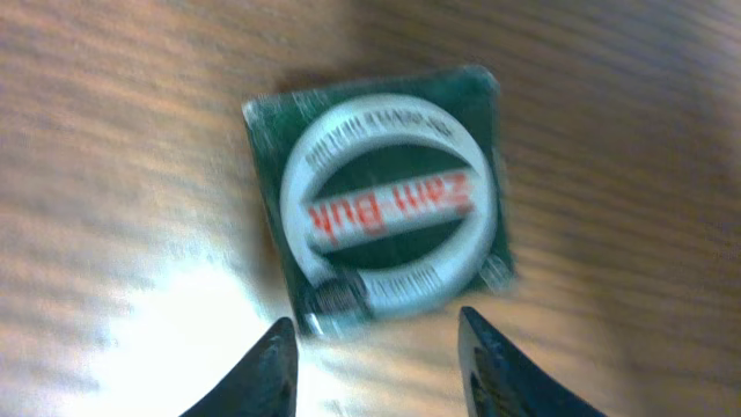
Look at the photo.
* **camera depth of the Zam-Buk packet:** 95 millimeters
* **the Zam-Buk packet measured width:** 64 millimeters
